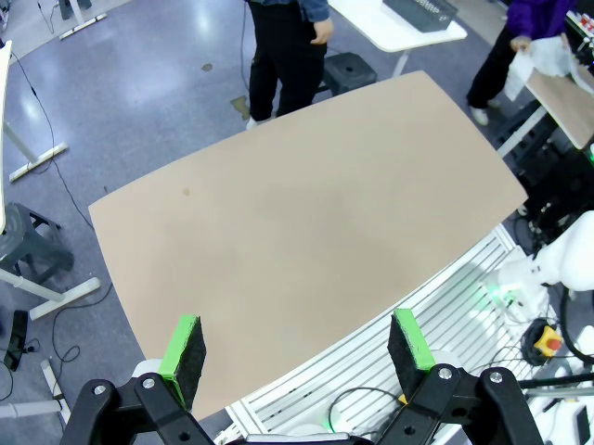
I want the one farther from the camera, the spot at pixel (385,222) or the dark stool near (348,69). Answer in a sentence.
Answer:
Comparing the dark stool near (348,69) and the spot at pixel (385,222), the more distant object is the dark stool near (348,69).
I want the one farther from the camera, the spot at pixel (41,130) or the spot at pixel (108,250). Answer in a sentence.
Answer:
Comparing the spot at pixel (108,250) and the spot at pixel (41,130), the more distant object is the spot at pixel (41,130).
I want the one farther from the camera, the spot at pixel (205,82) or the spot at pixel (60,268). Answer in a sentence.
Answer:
Comparing the spot at pixel (60,268) and the spot at pixel (205,82), the more distant object is the spot at pixel (205,82).
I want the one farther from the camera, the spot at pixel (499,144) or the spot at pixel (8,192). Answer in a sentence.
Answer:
Comparing the spot at pixel (8,192) and the spot at pixel (499,144), the more distant object is the spot at pixel (499,144).
